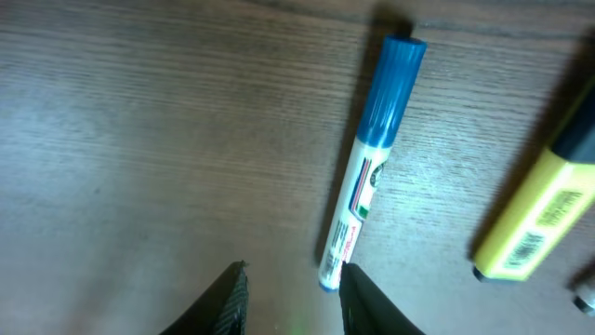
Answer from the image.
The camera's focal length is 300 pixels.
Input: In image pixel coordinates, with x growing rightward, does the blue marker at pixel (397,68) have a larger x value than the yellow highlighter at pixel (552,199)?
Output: no
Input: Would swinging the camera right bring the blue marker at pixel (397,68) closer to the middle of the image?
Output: yes
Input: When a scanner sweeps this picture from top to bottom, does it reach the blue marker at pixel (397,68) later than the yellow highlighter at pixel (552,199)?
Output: no
